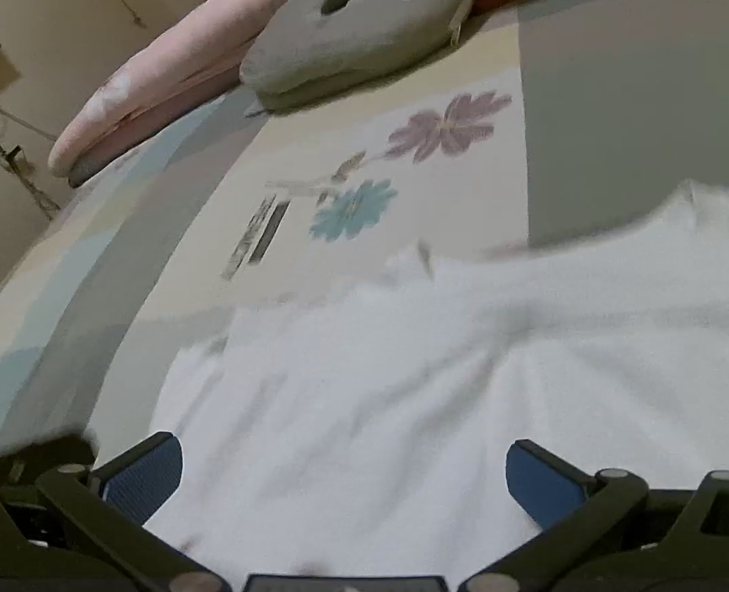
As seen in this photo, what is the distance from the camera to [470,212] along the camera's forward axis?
302mm

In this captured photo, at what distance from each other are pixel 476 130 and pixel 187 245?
296 mm

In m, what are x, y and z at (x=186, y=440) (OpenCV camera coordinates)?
(-0.100, 0.081, 0.264)

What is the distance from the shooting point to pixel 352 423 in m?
0.21

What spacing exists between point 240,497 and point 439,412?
0.338ft

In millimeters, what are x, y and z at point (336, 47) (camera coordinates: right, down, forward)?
(-29, -284, 526)

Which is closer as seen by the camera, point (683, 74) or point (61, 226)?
point (683, 74)

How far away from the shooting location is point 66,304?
1.944 feet

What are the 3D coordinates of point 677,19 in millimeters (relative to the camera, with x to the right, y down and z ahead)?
(283, -253, 339)

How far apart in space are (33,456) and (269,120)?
570mm

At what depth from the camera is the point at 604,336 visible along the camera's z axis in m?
0.18

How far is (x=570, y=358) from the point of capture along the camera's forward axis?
17.9 centimetres

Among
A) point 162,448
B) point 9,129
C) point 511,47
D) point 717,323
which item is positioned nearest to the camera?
point 162,448

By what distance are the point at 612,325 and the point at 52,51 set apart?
2.43m

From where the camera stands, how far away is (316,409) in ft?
0.76

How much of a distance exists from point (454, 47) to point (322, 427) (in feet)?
1.51

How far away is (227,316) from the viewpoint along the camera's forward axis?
0.36 meters

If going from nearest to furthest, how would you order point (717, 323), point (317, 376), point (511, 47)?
1. point (717, 323)
2. point (317, 376)
3. point (511, 47)

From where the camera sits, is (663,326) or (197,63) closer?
(663,326)

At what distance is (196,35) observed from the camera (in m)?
0.84

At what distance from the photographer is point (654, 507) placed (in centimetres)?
7.7

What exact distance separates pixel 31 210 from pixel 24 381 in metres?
1.48

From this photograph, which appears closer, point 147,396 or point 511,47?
point 147,396
